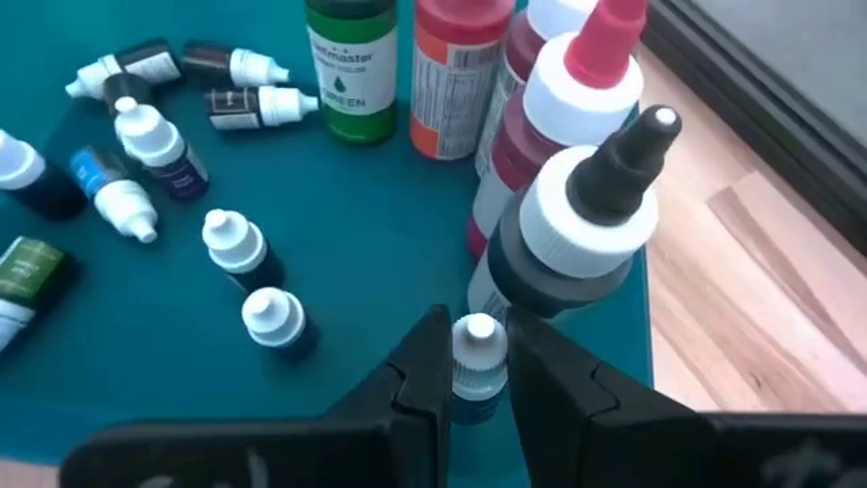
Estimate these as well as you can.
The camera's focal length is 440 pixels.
<question>If a point cloud filter discards everything nearer than a cutoff distance, which of the white cap at pixel 480,340 or the tiny bottle at pixel 241,255 could survive while the other is cut?</question>
<answer>the tiny bottle</answer>
<question>After turning the image a quarter turn clockwise, would the tiny bottle at pixel 241,255 sit below or above the white cap at pixel 480,340?</question>
<answer>above</answer>
<question>Suppose the arm on whichever side of the frame is closer handles the small bottle at pixel 149,134. Is that the left-side arm?</question>
<answer>yes</answer>
<question>Seen from the camera, does reaching the white cap at pixel 480,340 from its left put the hand between the small bottle at pixel 149,134 and the white cap at pixel 480,340?</question>
<answer>yes</answer>
<question>A horizontal line sweeps down the photo from the top edge. Which of the tiny bottle at pixel 241,255 or the small bottle at pixel 149,134 does it touch first?</question>
<answer>the small bottle</answer>
<question>Would a gripper starting at the left edge of the image have less or more risk of hitting the tiny bottle at pixel 241,255 than one at the right edge?</question>
<answer>more</answer>
